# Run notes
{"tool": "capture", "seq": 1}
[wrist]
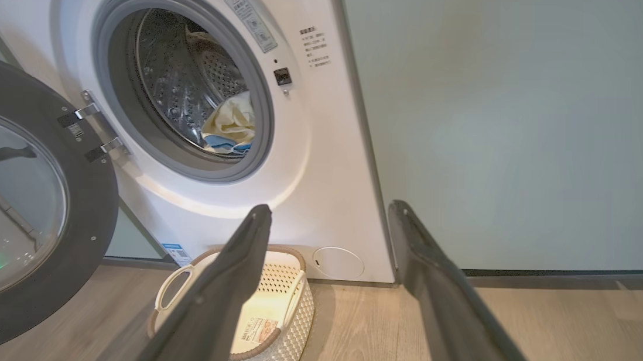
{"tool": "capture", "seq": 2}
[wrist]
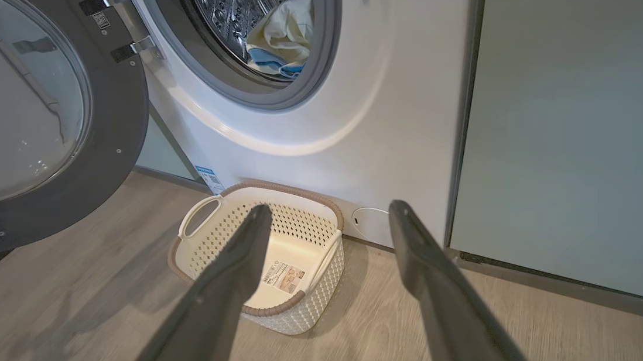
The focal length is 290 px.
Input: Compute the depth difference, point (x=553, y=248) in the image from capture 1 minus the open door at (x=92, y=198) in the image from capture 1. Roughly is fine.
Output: -3 inches
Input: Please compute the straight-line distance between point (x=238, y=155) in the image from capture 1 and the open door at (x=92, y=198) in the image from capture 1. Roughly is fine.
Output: 11 inches
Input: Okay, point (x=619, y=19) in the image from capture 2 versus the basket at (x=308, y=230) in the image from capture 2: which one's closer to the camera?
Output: Point (x=619, y=19) in the image from capture 2
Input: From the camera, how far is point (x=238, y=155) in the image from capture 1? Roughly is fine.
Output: 23 inches
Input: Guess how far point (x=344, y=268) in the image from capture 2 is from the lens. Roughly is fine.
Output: 22 inches
